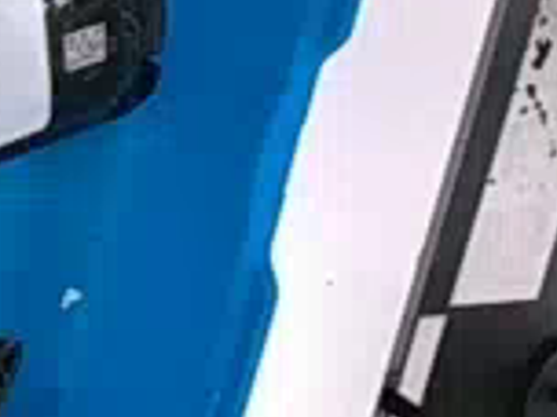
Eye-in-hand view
Report the depth value at the point at (x=327, y=279).
Answer: roughly 0.406m
Report the depth value at the point at (x=327, y=31).
Answer: roughly 0.259m
Report the depth value at the point at (x=397, y=250).
Answer: roughly 0.437m
Report the depth value at the point at (x=236, y=140).
Answer: roughly 0.273m
